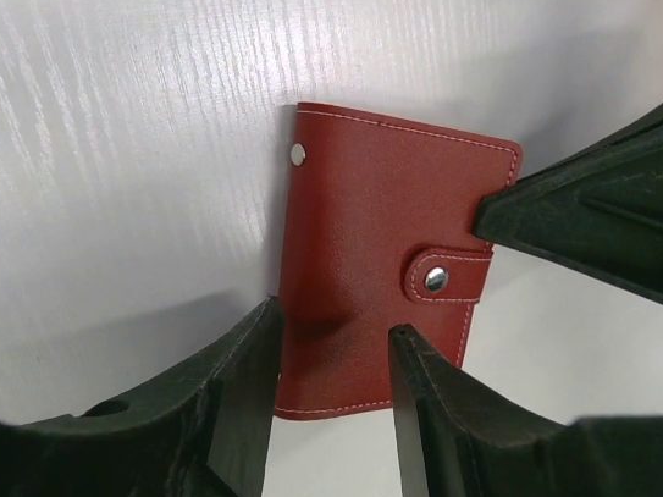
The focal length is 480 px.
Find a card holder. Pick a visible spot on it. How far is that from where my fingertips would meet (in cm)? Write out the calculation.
Where the fingertips would meet: at (335, 335), depth ≈ 14.9 cm
Card holder: at (381, 250), depth ≈ 15.9 cm
Forward = object depth − fingertip depth = 15.9 − 14.9 = 1.0 cm
Right of the fingertips ≈ 1.5 cm
Down from the fingertips ≈ -2.7 cm
Distance = √(forward² + right² + down²) = √(1.0² + 1.5² + (-2.7)²) = 3.2 cm
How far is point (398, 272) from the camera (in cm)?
16.4
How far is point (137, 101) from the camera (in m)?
0.127
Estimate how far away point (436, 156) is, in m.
0.159
